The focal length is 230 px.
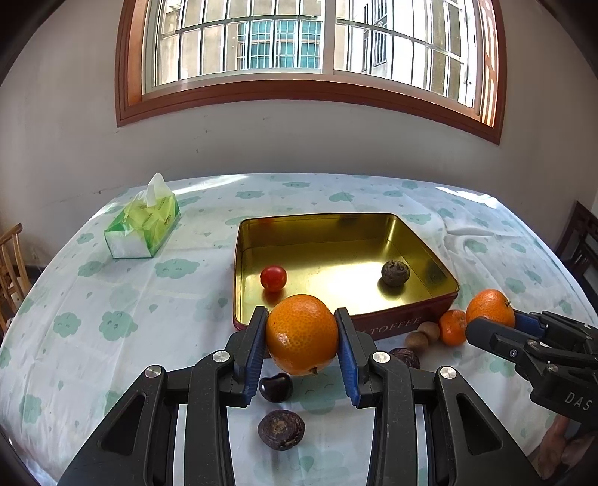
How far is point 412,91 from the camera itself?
0.637 m

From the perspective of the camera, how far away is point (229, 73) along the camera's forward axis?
618 millimetres

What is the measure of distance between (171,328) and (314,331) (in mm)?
191

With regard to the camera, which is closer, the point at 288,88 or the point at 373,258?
the point at 373,258

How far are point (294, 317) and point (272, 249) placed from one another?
238 mm

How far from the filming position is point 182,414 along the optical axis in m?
0.144

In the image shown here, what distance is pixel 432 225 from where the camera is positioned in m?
0.409

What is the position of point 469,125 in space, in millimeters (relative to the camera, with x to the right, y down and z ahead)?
(657, -495, 606)

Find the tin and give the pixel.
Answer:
(426, 299)

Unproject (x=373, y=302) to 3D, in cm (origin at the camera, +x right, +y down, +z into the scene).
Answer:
(8.7, 5.8, 25.9)

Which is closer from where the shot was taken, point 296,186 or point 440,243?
point 440,243

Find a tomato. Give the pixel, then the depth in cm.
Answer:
(273,277), 25.3 cm

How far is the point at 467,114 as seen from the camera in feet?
2.184

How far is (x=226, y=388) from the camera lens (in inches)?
2.63

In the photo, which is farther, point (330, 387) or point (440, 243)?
point (440, 243)

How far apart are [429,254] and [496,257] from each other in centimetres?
24.5

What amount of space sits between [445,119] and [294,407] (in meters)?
0.923

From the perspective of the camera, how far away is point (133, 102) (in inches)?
20.76

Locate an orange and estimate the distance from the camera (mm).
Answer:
[302, 334], 95 mm

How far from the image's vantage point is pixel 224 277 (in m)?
0.281
